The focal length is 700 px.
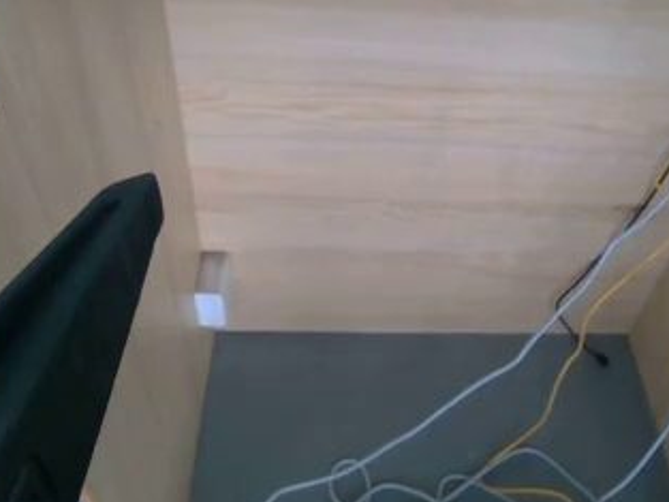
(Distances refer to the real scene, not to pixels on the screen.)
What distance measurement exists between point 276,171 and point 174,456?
0.362m

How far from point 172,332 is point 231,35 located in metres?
0.340

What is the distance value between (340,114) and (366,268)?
0.900 feet

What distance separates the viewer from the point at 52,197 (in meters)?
0.456

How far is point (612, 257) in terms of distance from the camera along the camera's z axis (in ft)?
3.281

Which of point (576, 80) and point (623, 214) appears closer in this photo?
point (576, 80)

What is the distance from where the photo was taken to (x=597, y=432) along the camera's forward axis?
1.031 m

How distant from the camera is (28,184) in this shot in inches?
16.49

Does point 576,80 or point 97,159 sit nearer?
point 97,159

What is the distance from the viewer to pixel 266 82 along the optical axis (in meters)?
0.773

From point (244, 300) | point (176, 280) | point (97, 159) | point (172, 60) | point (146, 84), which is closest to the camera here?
point (97, 159)

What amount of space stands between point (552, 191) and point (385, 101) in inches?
10.58

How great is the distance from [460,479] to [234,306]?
41.0cm

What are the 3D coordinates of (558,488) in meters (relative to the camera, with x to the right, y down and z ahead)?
(0.316, 0.336, 0.984)

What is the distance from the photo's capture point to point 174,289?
2.707 ft

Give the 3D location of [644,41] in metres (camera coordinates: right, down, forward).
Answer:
(0.339, -0.228, 0.743)

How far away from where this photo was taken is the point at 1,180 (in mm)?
385

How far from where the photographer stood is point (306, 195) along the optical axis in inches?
35.50

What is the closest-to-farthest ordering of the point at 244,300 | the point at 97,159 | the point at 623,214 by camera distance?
the point at 97,159 → the point at 623,214 → the point at 244,300

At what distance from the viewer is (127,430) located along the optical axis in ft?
2.155

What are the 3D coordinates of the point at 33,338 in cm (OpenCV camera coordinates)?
(-3.9, 1.1, 9.4)

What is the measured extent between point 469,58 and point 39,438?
0.732m

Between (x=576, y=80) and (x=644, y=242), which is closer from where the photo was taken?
(x=576, y=80)
